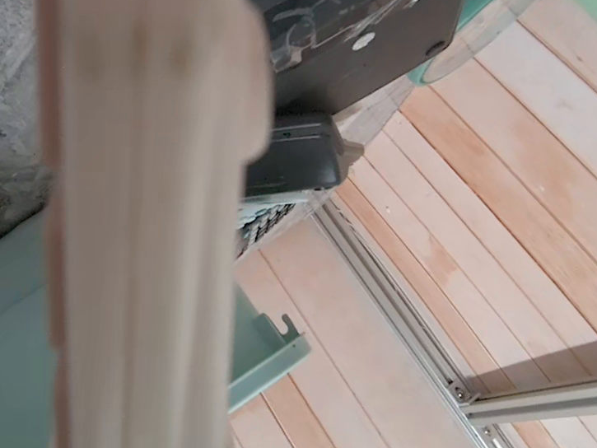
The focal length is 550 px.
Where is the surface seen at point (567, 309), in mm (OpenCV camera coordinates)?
(296, 88, 738)

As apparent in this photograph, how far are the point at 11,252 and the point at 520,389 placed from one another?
0.774m

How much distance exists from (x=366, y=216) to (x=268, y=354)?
2.235 feet

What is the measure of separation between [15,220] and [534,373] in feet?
2.430

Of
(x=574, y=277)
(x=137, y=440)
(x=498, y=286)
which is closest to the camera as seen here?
(x=137, y=440)

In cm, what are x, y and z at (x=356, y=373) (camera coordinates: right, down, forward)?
(7.8, 21.8, 93.7)

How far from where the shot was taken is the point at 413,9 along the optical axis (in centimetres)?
27.8

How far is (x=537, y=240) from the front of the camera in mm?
716

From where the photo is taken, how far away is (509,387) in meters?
0.895

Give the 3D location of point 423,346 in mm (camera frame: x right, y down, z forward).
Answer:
(182, 177, 962)

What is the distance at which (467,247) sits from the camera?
80.5 centimetres

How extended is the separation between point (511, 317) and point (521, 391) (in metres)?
0.095

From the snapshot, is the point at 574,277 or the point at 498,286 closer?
the point at 574,277

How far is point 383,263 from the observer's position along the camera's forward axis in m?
0.975

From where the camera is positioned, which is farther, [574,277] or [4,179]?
[574,277]

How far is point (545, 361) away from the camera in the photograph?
815mm

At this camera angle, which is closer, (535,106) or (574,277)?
(535,106)

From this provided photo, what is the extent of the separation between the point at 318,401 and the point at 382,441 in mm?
107

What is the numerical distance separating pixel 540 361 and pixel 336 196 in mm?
352

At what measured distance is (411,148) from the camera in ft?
2.560

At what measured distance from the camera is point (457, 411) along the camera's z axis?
941 millimetres

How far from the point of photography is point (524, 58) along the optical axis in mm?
599

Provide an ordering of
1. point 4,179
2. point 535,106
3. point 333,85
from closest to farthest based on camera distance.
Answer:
point 4,179 → point 333,85 → point 535,106
